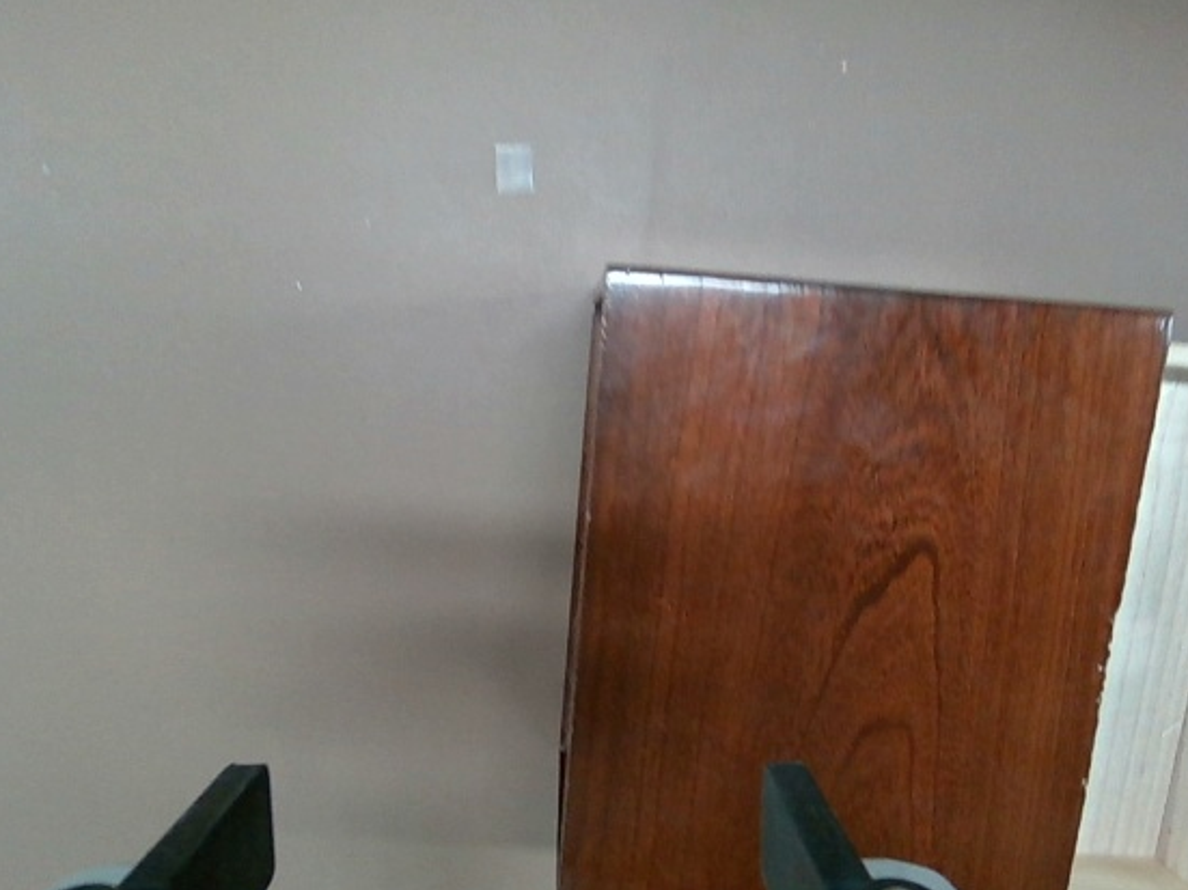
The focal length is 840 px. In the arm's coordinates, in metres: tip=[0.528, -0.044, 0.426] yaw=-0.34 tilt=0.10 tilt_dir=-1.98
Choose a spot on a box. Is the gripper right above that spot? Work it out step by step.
Box: pixel (863, 615)
Going straight down, the gripper lands at: (556, 447)
Offset right in the image ~ 0.147 m
Offset up in the image ~ -0.051 m
Image right, in the arm's axes = (cos(yaw), sin(yaw)) = (cos(-0.34), sin(-0.34)) = (0.943, -0.333)
Image up, in the arm's axes = (-sin(yaw), cos(yaw)) = (0.333, 0.943)
Move = offset right * image right + offset up * image up = 0.147 * (0.943, -0.333) + (-0.051) * (0.333, 0.943) = (0.122, -0.097) m
Goal = tip + move = (0.528, -0.044) + (0.122, -0.097) = (0.650, -0.141) m
Length of the move = sqrt(0.122**2 + (-0.097)**2) = 0.156 m
Lined up (within 0.02 m)? 0.156 >= 0.02, so no
